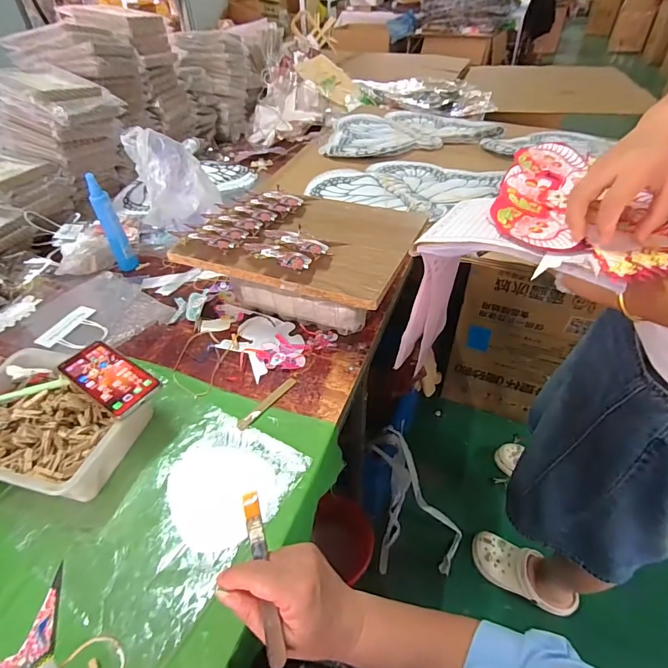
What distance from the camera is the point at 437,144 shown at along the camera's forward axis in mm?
1444

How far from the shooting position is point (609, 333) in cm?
54.2

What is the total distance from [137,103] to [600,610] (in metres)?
2.307

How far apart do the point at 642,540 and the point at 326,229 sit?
712 millimetres

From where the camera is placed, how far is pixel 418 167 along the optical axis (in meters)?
1.336

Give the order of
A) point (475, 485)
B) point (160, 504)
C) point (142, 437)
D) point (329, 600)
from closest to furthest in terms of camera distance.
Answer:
point (329, 600) → point (160, 504) → point (142, 437) → point (475, 485)

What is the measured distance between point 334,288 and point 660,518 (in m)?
0.537

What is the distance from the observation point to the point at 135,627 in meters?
0.446

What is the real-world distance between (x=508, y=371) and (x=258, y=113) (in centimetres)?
150.0

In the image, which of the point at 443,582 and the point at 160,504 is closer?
the point at 160,504

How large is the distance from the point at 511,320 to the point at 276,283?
801 millimetres

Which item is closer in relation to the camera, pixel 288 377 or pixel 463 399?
pixel 288 377

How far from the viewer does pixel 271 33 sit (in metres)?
2.136

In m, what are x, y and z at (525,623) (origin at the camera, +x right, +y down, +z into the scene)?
(0.476, 0.721, 1.021)

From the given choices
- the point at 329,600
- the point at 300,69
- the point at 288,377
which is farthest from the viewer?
the point at 300,69

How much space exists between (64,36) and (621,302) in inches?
57.81

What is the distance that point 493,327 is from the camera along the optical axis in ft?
4.078

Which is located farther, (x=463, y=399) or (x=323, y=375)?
(x=463, y=399)

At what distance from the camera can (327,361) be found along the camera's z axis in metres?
0.728

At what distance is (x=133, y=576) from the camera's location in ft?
1.583

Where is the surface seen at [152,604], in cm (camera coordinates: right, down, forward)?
(-20.4, 30.4, 46.2)

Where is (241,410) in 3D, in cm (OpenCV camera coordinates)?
(-14.8, 12.2, 65.3)

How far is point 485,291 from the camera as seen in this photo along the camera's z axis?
1165 millimetres
